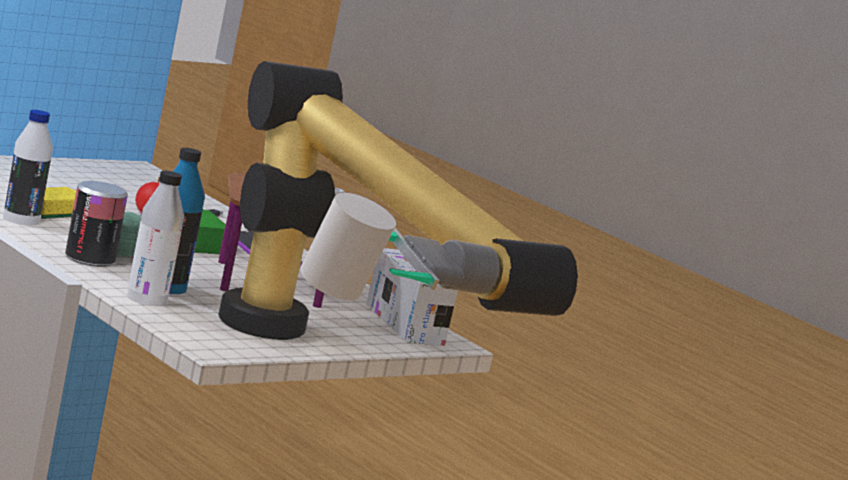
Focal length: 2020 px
What is the distance between the camera and the mug? Don't use digits. Answer: Two hundred forty-four centimetres
Sanity check: how long is the mug really? Don't use digits. Answer: Thirteen centimetres
How wide should I open the fingers to get around the bottle seen at x=157, y=243? Don't use digits. Answer: Six centimetres
